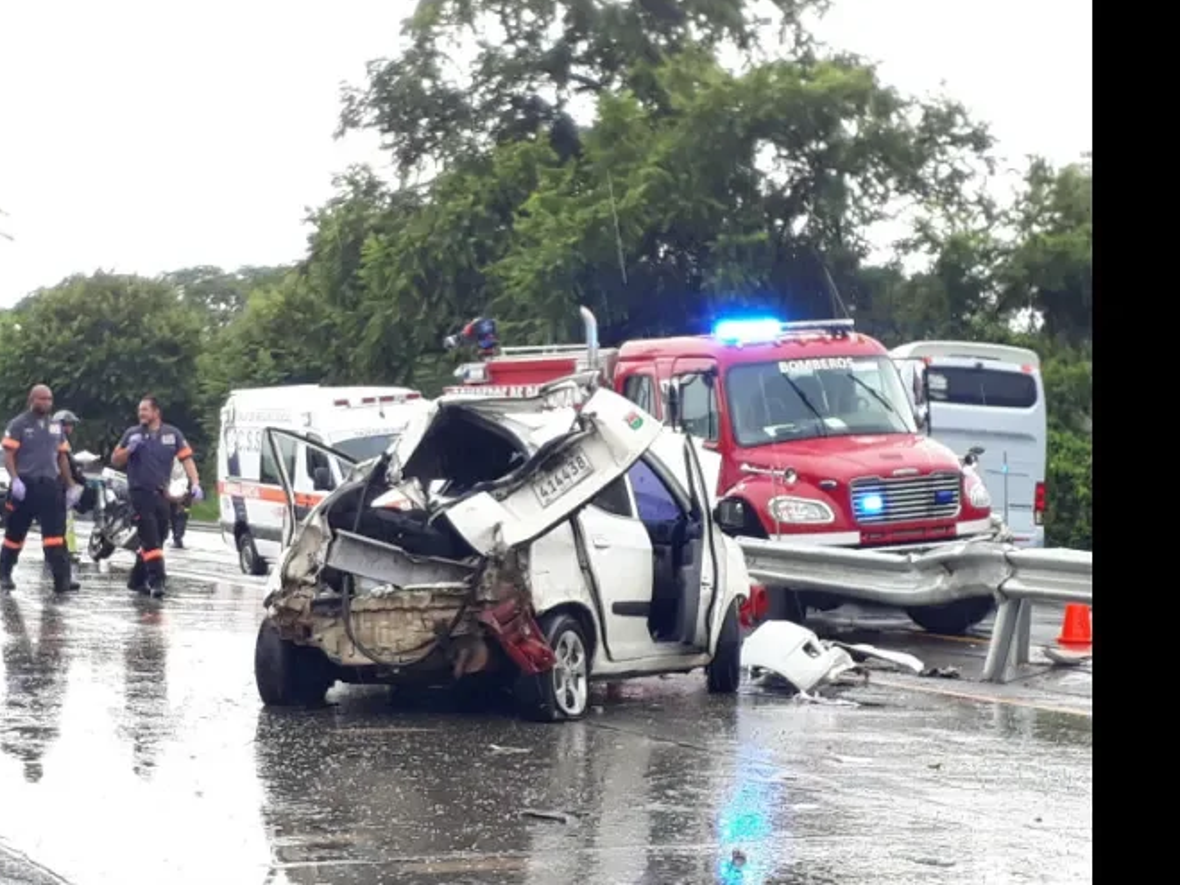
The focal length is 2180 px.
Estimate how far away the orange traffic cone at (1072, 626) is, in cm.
1536.7
